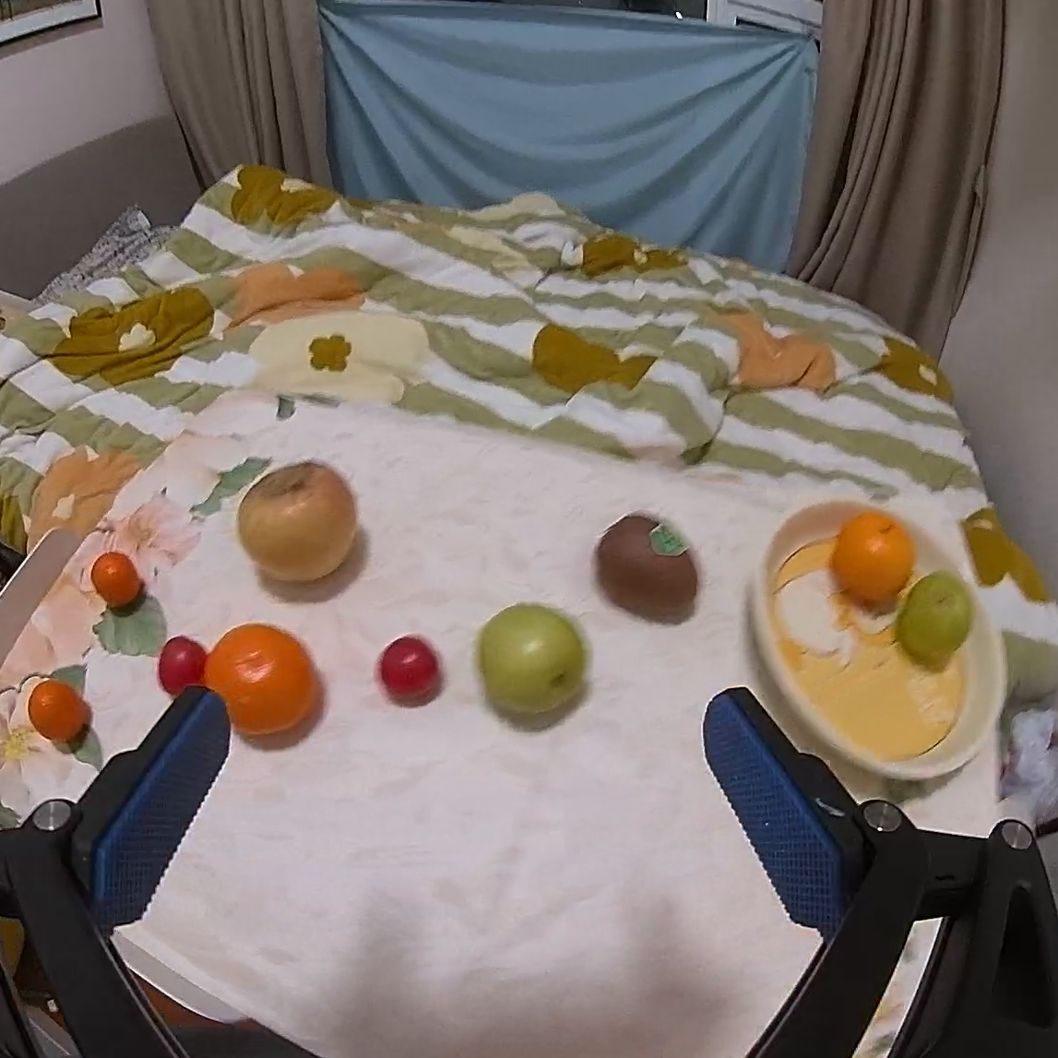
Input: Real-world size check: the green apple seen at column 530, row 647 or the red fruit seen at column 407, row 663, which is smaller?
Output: red fruit
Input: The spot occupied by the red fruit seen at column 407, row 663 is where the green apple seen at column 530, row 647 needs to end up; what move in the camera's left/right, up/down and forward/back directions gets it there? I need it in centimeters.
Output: 5.9 to the left, 1.3 down, 2.1 forward
